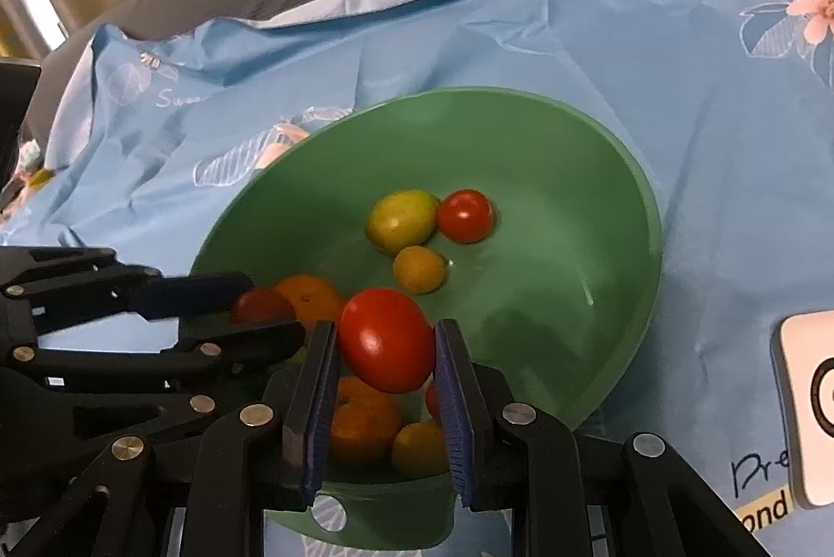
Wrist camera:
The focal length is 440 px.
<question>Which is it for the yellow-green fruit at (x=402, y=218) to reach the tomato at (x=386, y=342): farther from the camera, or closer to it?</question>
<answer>Closer</answer>
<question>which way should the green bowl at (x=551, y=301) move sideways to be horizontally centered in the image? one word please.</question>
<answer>Left</answer>
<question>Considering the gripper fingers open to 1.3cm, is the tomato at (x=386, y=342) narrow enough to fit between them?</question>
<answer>Nope</answer>
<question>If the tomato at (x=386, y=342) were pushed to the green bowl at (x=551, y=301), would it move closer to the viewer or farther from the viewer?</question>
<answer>Farther</answer>
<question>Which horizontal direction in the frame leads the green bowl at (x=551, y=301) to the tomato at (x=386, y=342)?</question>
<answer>Left</answer>
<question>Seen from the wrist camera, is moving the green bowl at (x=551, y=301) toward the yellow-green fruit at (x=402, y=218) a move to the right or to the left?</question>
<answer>Left</answer>
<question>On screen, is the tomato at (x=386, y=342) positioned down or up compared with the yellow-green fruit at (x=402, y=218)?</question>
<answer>Down</answer>
